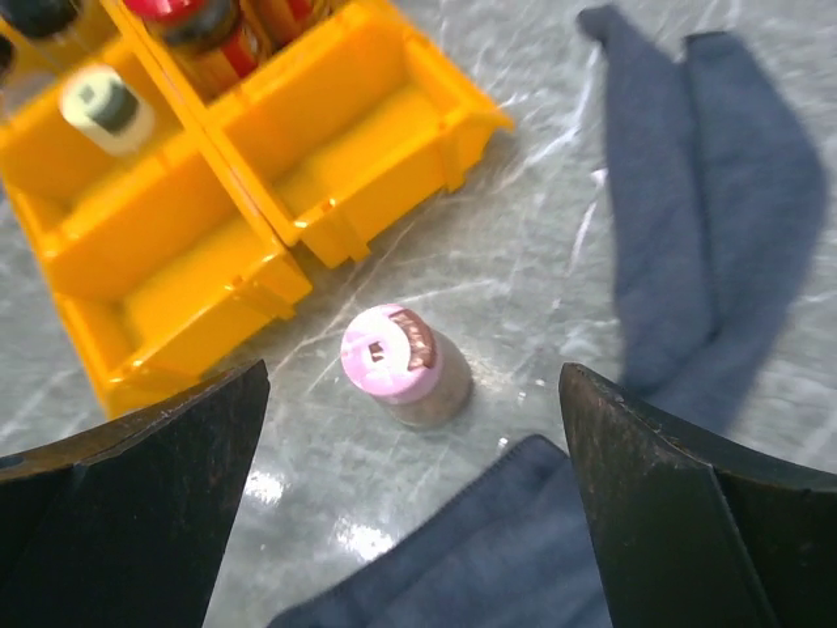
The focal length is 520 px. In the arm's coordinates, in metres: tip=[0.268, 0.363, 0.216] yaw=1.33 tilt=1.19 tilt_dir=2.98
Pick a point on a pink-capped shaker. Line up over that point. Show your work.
Pink-capped shaker: pixel (402, 363)
Where the gripper would land: (487, 431)
Offset right in the image: about -0.029 m
Offset up in the image: about 0.025 m
Image right, in the arm's axes = (cos(yaw), sin(yaw)) = (cos(1.33), sin(1.33)) = (0.238, 0.971)
Image up, in the arm's axes = (-sin(yaw), cos(yaw)) = (-0.971, 0.238)
Move = offset right * image right + offset up * image up = -0.029 * (0.238, 0.971) + 0.025 * (-0.971, 0.238) = (-0.031, -0.022) m
Target = tip + move = (0.268, 0.363) + (-0.031, -0.022) = (0.237, 0.341) m
Distance to move = sqrt((-0.031)^2 + (-0.022)^2) = 0.038 m
Lined up already (within 0.02 m)? 0.038 >= 0.02, so no
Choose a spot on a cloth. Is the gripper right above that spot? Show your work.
Cloth: pixel (719, 179)
Where the gripper would land: (487, 431)
Offset right in the image: about 0.164 m
Offset up in the image: about 0.162 m
Image right, in the arm's axes = (cos(yaw), sin(yaw)) = (cos(1.33), sin(1.33)) = (0.238, 0.971)
Image up, in the arm's axes = (-sin(yaw), cos(yaw)) = (-0.971, 0.238)
Move = offset right * image right + offset up * image up = 0.164 * (0.238, 0.971) + 0.162 * (-0.971, 0.238) = (-0.118, 0.198) m
Target = tip + move = (0.268, 0.363) + (-0.118, 0.198) = (0.150, 0.561) m
Distance to move = sqrt((-0.118)^2 + 0.198^2) = 0.230 m
Lined up (within 0.02 m)? 0.230 >= 0.02, so no
